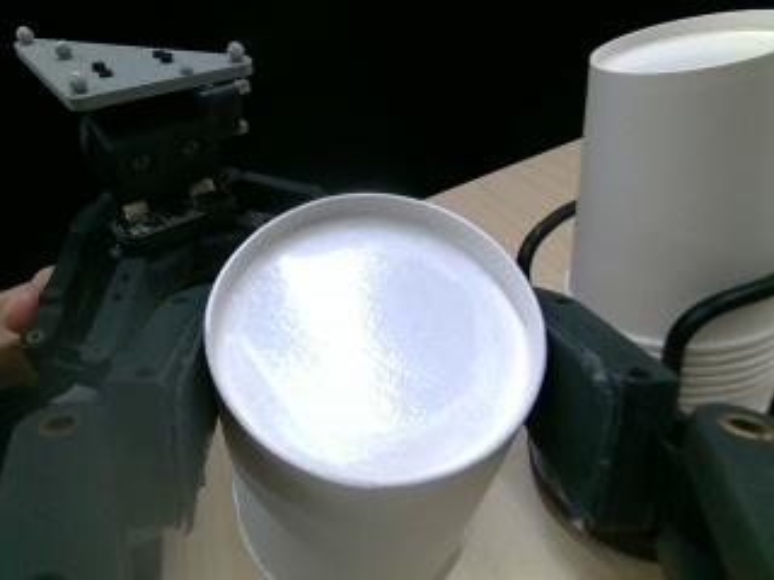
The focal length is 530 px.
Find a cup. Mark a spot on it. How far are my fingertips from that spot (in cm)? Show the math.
Where the fingertips would meet: pixel (359, 320), depth ≈ 11.2 cm
Cup: pixel (378, 341), depth ≈ 8.3 cm
Ahead = object depth - fingertip depth = 8.3 - 11.2 = -2.9 cm
Right of the fingertips ≈ 0.1 cm
Down from the fingertips ≈ 0.2 cm
Total distance = √(ahead² + right² + down²) = √((-2.9)² + 0.1² + 0.2²) = 2.9 cm
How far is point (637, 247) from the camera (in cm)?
16.7
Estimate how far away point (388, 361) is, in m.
0.081
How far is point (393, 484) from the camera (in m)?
0.068
